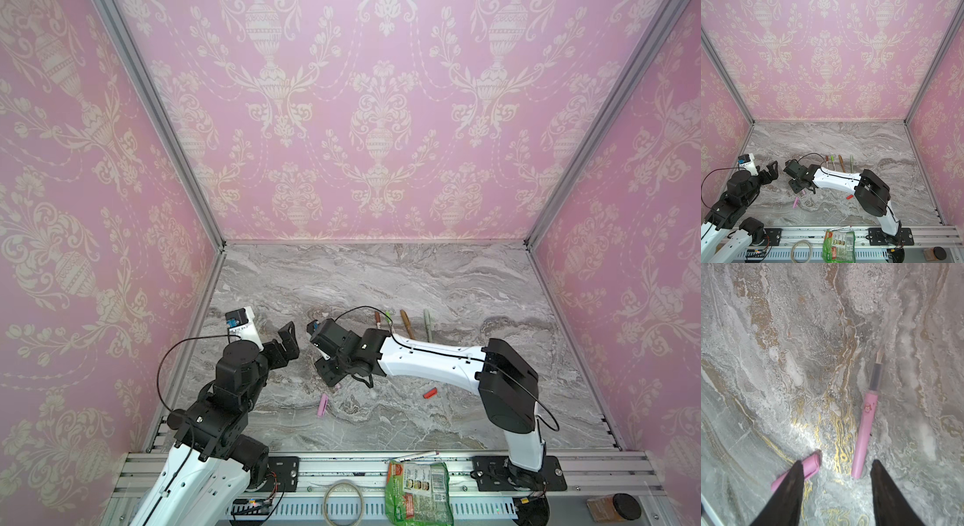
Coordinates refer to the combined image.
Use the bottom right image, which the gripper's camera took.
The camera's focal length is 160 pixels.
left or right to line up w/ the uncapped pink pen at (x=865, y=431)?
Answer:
Looks like right.
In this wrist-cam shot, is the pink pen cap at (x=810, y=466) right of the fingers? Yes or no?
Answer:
no
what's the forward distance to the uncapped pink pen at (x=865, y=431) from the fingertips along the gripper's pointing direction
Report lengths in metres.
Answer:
About 0.061 m, forward only.
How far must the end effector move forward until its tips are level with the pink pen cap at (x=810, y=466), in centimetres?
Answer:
4.9 cm forward.
